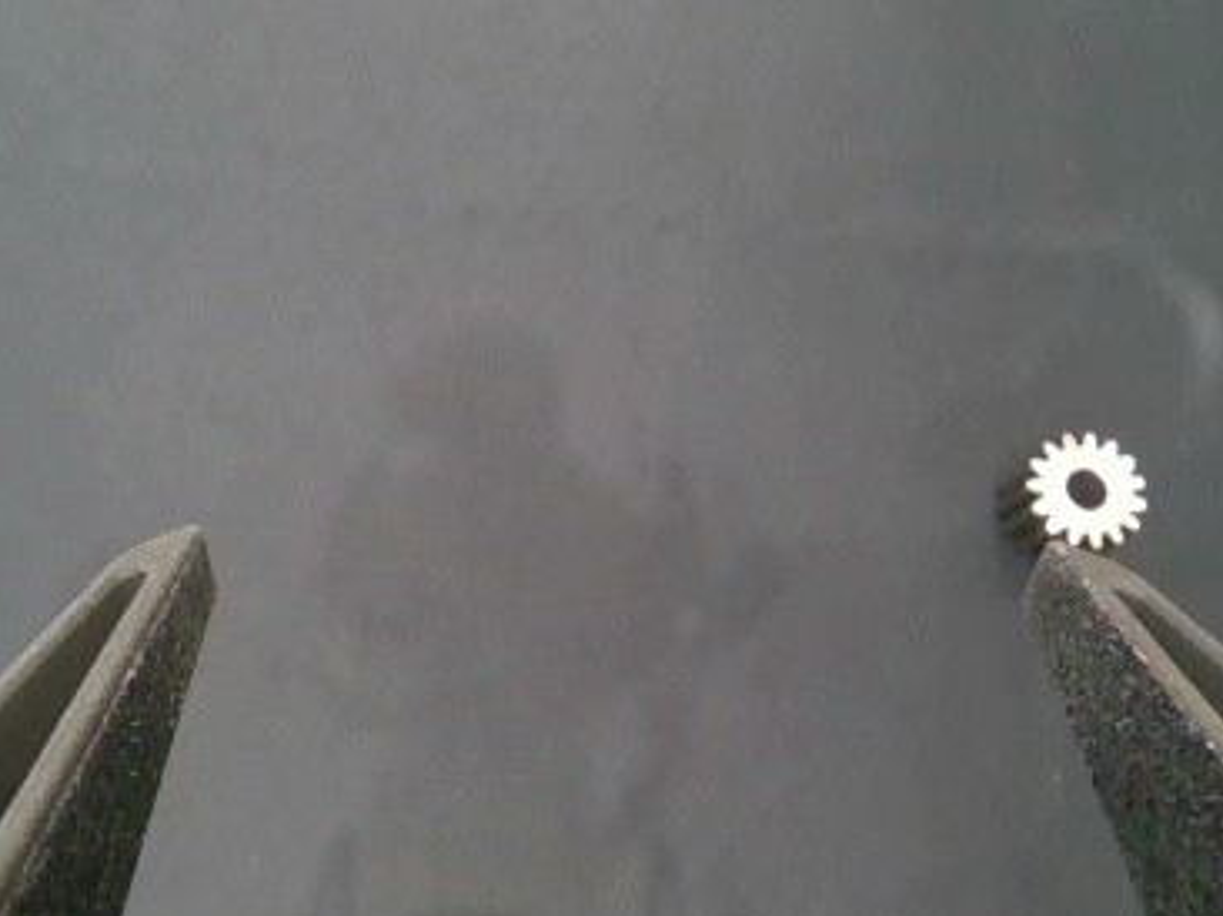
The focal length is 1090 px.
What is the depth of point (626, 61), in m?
0.436
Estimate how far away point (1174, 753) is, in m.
0.097
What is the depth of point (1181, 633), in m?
0.105
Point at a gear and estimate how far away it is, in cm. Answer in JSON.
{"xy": [1077, 503], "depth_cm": 38.3}
